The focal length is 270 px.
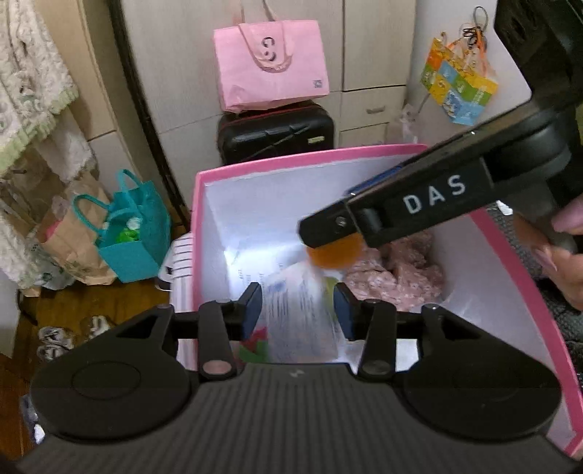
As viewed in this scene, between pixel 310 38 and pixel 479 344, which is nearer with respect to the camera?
pixel 479 344

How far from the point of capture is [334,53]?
83.0cm

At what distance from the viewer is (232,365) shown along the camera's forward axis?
0.203 ft

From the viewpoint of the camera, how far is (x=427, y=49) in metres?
0.832

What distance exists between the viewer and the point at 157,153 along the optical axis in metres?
0.897

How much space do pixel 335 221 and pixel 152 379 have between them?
0.100 meters

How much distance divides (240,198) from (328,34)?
84.8 cm

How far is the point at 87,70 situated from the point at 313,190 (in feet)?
3.135

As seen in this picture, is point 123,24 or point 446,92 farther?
point 446,92

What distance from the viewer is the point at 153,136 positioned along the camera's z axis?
0.829 meters

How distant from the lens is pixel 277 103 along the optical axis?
748 mm

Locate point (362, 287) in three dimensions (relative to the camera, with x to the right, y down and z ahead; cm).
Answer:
(5.8, 5.4, 22.5)

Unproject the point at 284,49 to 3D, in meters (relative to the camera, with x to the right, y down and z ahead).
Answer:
(-0.030, -0.508, 0.671)

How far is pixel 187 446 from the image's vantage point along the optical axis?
0.112ft

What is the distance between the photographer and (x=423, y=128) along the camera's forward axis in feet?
3.460

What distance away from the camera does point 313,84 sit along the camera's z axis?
2.407 ft

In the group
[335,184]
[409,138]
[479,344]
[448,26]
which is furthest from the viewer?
[409,138]

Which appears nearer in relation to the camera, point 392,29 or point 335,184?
point 335,184

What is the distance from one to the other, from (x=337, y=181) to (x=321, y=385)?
7.76 inches

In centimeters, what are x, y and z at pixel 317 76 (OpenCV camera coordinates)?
(6.9, -44.2, 72.7)

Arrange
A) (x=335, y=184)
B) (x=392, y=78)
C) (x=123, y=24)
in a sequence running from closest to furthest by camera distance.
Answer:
(x=335, y=184) < (x=123, y=24) < (x=392, y=78)

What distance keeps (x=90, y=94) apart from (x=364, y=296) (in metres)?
1.047

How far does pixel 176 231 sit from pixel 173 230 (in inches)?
0.68
